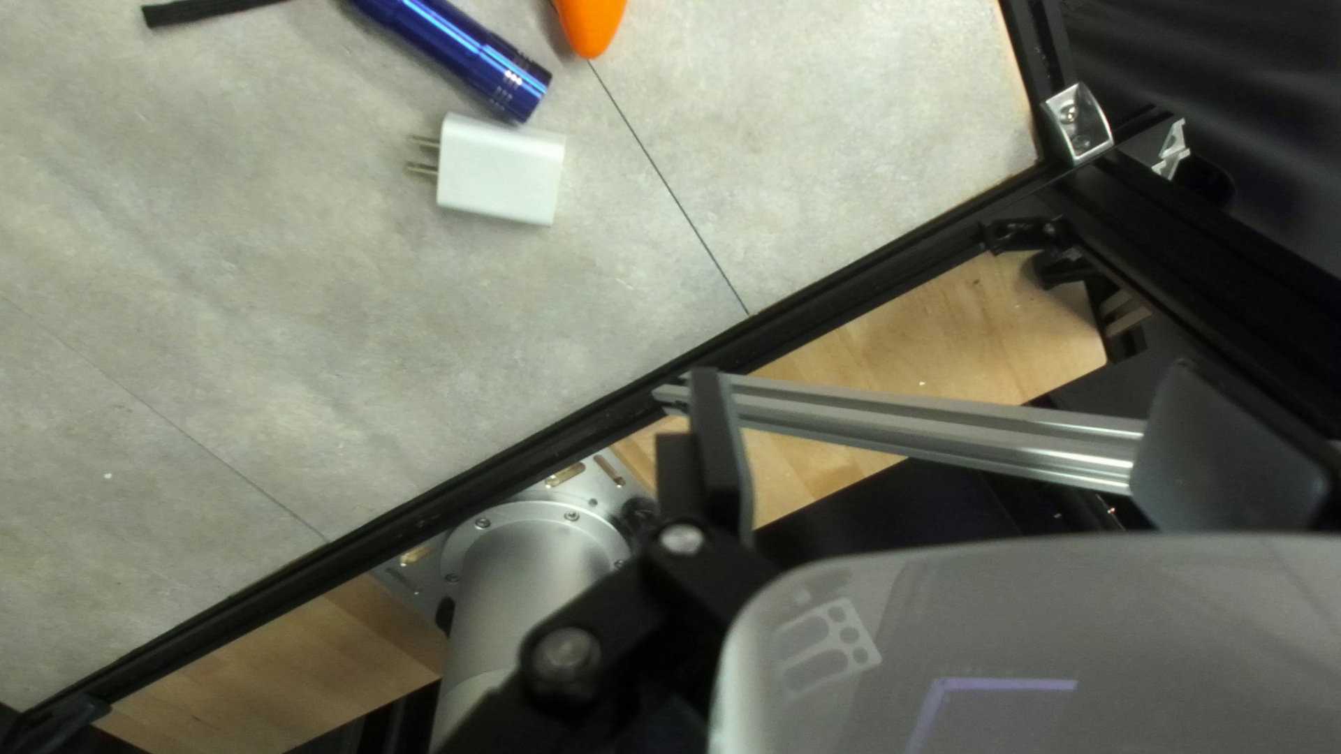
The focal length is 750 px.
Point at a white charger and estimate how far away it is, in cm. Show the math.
Location: (500, 160)
Edge pixels: (476, 212), (492, 123)
Size in pixels = √((492 − 476)² + (212 − 123)²) = 90 px
Real size ≈ 3.9 cm
Distance from the camera = focal length × real size / size in pixels = 750 × 3.9 / 90 = 32.5 cm
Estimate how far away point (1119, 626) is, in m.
0.072
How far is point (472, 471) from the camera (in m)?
0.450
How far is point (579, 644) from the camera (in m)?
0.096
